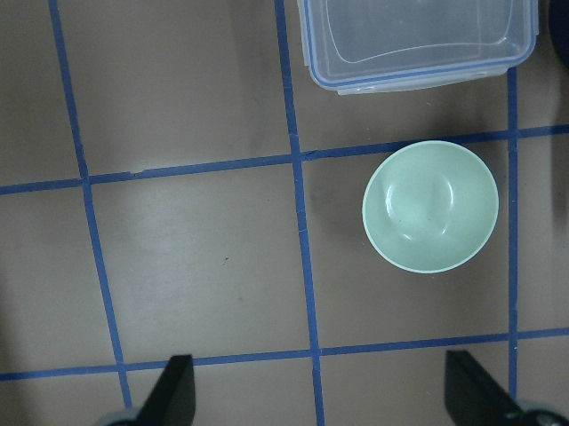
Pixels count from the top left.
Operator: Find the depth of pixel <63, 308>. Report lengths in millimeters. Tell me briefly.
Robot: It's about 510 mm away.
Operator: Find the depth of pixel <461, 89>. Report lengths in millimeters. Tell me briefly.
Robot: It's about 445 mm away.
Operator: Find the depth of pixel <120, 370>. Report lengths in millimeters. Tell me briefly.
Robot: It's about 523 mm away.
